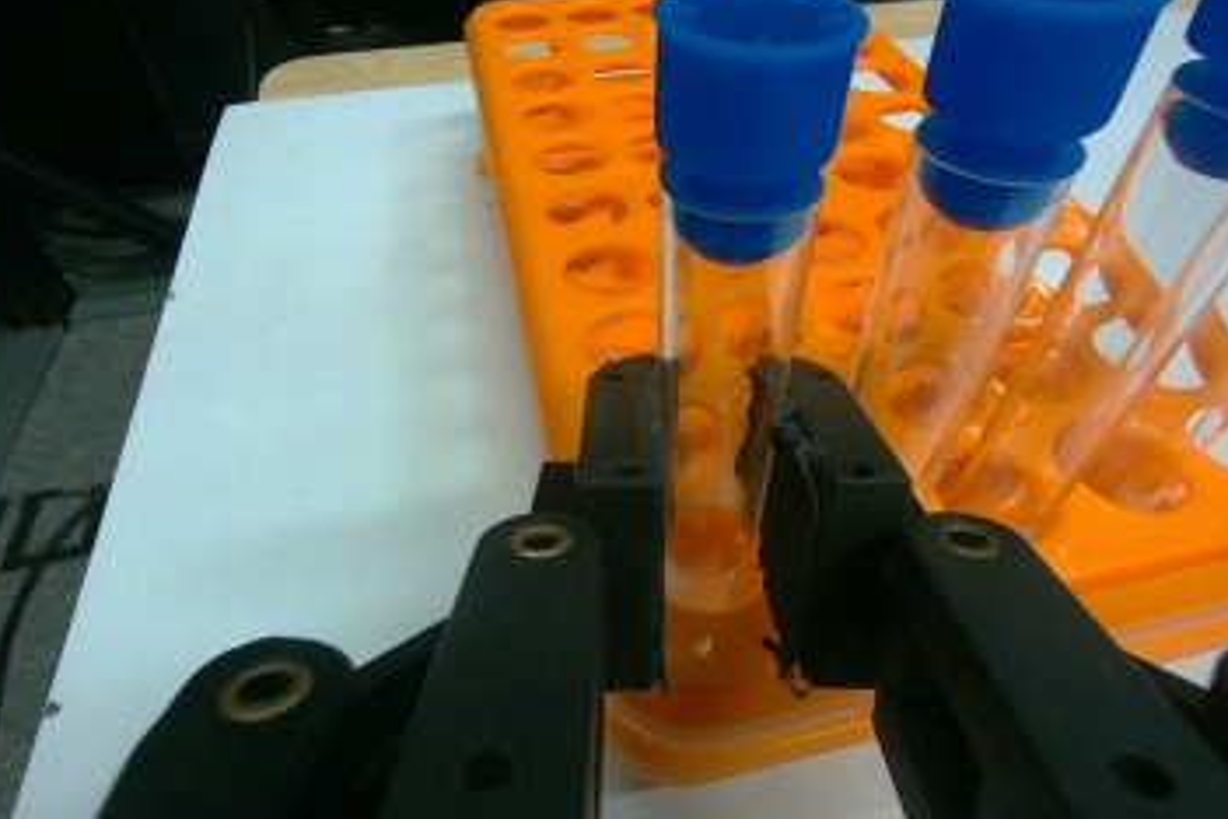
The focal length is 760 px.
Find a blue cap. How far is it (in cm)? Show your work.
Position in the image: (757, 36)
Opposite edges: (655, 120), (841, 120)
Span in the image = 841 - 655 = 186 px
True span: about 1.3 cm
Depth = focal length * true span / span in the image = 760 * 1.3 / 186 = 5.3 cm
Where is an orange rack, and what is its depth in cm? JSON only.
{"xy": [1184, 572], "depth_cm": 10.7}
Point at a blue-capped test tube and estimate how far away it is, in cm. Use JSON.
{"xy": [1040, 40], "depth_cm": 5.0}
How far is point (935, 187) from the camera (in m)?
0.062
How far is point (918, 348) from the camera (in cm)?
7.4
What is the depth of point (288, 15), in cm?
148.0
